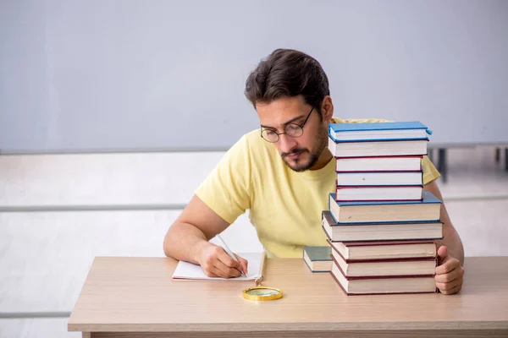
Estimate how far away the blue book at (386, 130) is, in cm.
259.1
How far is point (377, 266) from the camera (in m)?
2.63
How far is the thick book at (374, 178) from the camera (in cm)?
260.5
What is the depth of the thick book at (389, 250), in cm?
262.1
